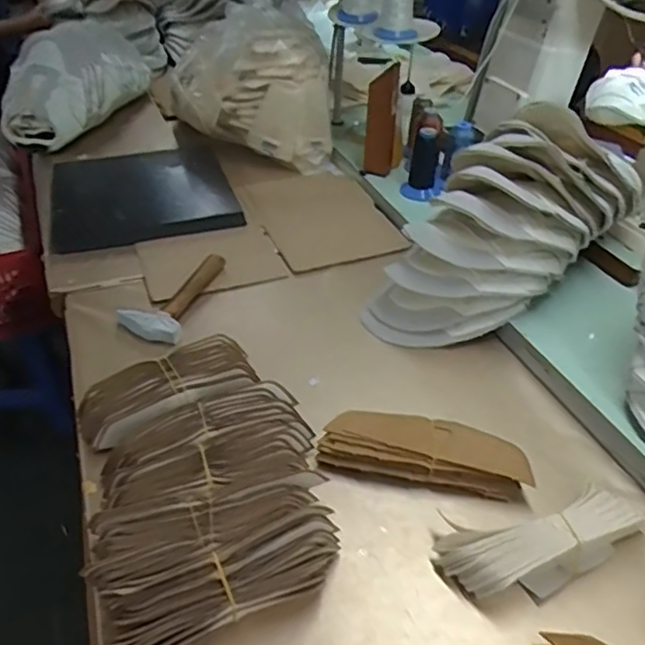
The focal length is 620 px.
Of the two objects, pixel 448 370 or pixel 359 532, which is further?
pixel 448 370

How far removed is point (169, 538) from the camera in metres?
0.53

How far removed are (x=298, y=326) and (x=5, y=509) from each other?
103.7 centimetres

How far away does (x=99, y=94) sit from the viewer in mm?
1303

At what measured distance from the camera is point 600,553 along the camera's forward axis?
56.3 centimetres

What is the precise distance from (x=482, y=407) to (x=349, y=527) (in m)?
0.23

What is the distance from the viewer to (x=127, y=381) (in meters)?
0.68

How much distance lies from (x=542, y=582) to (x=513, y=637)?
5.8 cm

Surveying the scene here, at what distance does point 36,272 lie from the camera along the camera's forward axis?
1178 mm

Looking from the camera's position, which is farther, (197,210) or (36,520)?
(36,520)

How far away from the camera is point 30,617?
1176 millimetres

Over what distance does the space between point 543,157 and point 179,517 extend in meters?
0.60

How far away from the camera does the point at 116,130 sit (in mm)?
1309

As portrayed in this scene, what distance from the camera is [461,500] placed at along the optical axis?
0.62 metres

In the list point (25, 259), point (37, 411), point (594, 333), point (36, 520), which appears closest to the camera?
point (594, 333)

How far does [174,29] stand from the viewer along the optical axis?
1.72 m

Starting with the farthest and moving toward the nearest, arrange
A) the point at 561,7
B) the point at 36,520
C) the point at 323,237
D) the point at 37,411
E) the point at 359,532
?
the point at 37,411, the point at 36,520, the point at 323,237, the point at 561,7, the point at 359,532

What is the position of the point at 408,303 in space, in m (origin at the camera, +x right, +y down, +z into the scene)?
(0.111, -0.025, 0.806)

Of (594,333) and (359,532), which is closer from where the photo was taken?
(359,532)

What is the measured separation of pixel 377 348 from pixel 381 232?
0.56m

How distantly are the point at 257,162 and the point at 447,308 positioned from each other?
54.8 centimetres

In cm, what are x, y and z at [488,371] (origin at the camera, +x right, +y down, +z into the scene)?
(20.3, 6.0, 76.2)

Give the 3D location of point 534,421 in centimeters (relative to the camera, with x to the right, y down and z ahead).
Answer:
(24.0, 11.2, 70.5)
